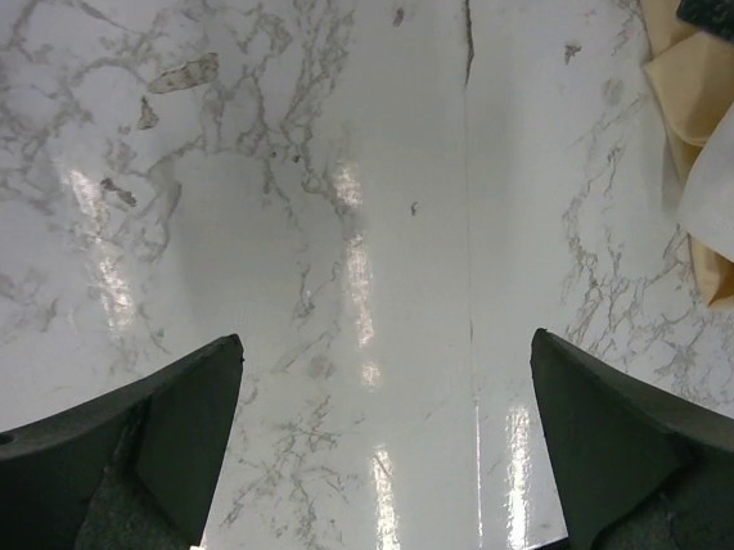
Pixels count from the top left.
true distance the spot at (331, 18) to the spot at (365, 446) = 19.9 cm
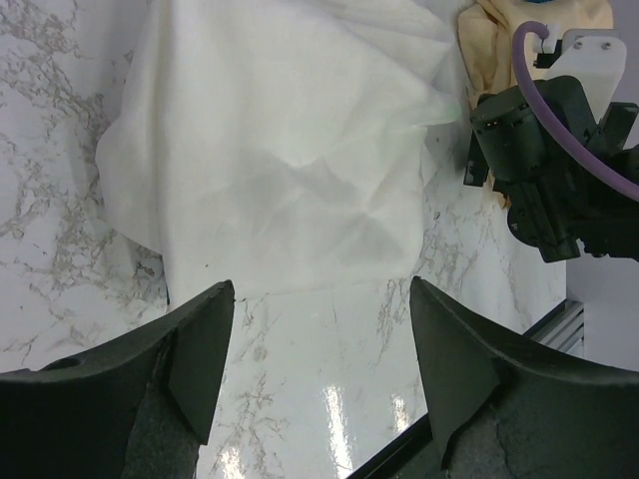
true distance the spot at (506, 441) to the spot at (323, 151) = 25.2 cm
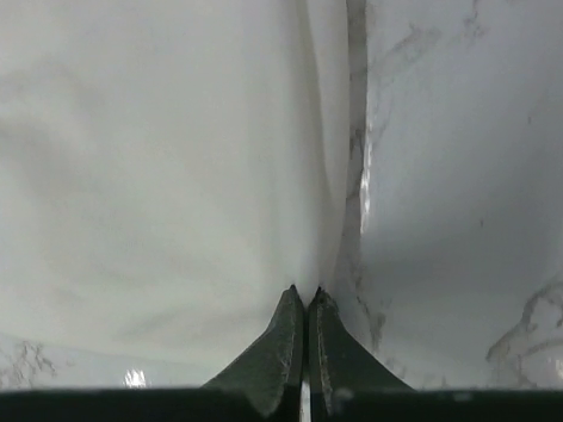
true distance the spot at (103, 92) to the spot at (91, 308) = 9.1 cm
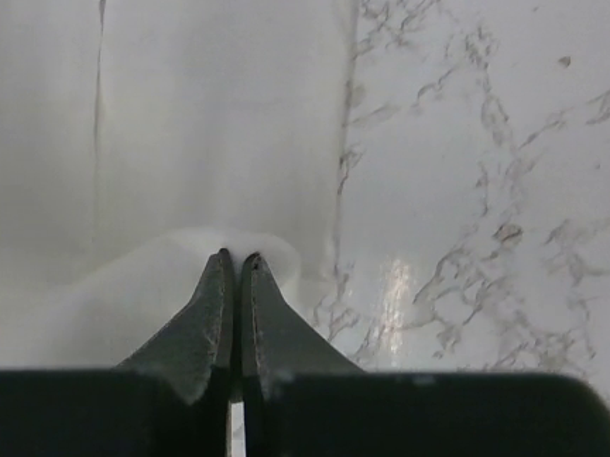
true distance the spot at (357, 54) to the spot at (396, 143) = 4.6 cm
